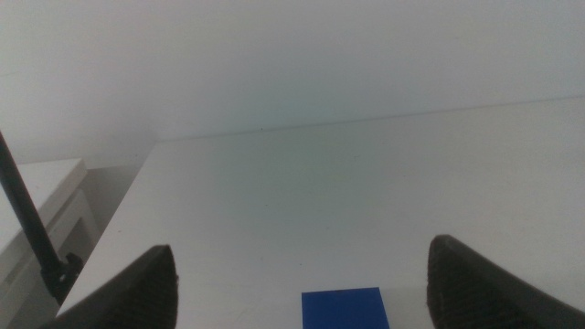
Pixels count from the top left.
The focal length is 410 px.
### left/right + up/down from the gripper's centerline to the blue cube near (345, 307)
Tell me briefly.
Shift 1.1 inches right and 4.0 inches down.

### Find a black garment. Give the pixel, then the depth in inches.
I can't tell, because I don't see any black garment.

